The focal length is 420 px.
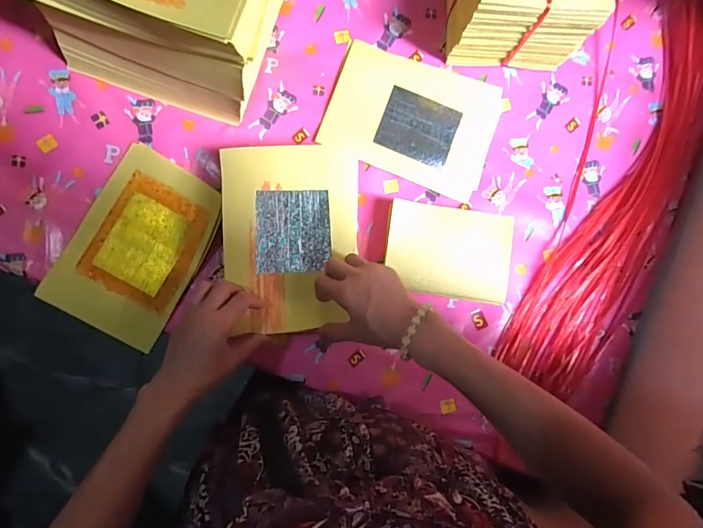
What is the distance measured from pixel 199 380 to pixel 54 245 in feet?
0.963

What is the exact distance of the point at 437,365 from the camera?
1.290 feet

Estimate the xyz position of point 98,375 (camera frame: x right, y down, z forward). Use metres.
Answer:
(-0.733, 0.324, 1.228)

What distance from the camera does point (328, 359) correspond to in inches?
22.41

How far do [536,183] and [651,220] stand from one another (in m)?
0.175

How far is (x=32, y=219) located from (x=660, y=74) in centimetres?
89.8

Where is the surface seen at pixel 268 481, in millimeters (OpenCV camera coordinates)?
(-73, 194, 376)

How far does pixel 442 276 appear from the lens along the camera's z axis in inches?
21.83

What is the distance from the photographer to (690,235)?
60.3 cm

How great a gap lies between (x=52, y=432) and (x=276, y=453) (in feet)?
3.705

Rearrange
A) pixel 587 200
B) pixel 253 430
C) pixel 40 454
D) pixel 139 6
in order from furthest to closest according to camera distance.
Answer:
pixel 40 454 → pixel 587 200 → pixel 253 430 → pixel 139 6

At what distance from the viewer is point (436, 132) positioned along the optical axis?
0.597 meters

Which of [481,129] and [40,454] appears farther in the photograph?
[40,454]

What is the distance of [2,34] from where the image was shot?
536 mm

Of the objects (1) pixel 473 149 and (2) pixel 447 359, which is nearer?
(2) pixel 447 359

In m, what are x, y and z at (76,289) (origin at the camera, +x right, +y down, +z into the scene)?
(-0.346, 0.032, 0.533)

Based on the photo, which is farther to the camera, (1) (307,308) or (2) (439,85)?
(2) (439,85)

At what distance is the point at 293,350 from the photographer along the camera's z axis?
0.566 meters

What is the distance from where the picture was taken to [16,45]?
0.539 m

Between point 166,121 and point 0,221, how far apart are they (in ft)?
0.786

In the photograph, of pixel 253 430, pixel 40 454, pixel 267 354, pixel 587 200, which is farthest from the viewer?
pixel 40 454

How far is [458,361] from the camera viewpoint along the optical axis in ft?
1.268

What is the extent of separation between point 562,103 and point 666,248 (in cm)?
26.4
